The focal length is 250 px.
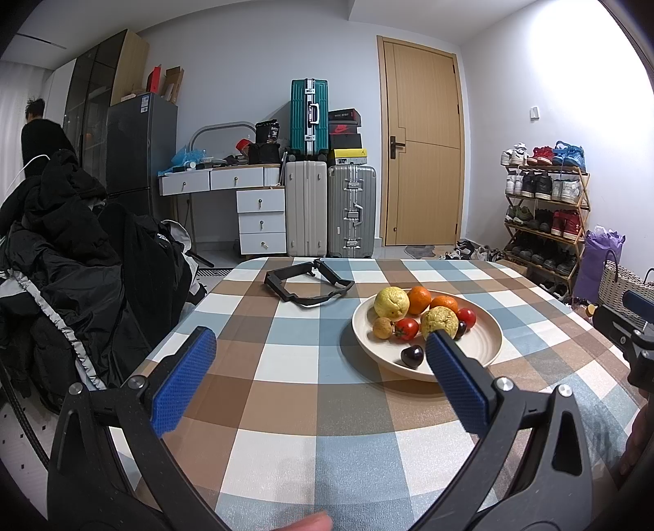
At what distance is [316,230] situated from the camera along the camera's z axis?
6.530ft

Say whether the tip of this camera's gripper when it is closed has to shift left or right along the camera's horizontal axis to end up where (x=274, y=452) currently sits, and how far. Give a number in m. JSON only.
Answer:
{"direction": "left", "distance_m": 0.042}

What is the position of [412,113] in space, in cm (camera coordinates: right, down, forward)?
(106.3, -165.9, 243.4)

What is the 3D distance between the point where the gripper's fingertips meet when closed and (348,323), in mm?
284

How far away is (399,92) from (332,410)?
3.10 meters

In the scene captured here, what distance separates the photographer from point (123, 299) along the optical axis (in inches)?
19.79

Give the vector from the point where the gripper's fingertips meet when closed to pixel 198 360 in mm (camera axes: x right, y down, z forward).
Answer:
(-50, 8, -42)

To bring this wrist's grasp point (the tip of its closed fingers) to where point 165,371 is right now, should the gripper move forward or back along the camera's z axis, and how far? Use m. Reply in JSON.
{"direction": "back", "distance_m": 0.062}

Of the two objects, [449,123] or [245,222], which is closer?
[245,222]

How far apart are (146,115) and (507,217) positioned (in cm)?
339.5

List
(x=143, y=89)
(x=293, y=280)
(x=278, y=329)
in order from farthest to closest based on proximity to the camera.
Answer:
(x=143, y=89), (x=293, y=280), (x=278, y=329)

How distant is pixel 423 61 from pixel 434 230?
2235mm

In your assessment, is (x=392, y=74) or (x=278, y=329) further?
(x=392, y=74)

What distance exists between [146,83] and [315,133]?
2.53 meters

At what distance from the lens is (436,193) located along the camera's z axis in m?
2.70

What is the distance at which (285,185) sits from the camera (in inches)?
75.20

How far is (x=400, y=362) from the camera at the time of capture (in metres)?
0.30

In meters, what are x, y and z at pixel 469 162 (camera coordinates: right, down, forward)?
(1.914, -1.201, 2.649)

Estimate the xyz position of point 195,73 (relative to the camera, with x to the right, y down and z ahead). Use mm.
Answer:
(-1486, -2188, 2126)

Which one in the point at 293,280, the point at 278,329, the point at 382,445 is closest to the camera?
the point at 382,445

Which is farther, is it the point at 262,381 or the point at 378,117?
the point at 378,117

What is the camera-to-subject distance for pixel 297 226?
198.8 centimetres

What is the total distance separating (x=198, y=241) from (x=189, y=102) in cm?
167.4

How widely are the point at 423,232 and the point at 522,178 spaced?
1462mm

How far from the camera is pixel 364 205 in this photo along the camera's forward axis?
75.90 inches

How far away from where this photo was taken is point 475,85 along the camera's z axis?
220.1cm

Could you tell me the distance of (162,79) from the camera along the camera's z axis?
2094 mm
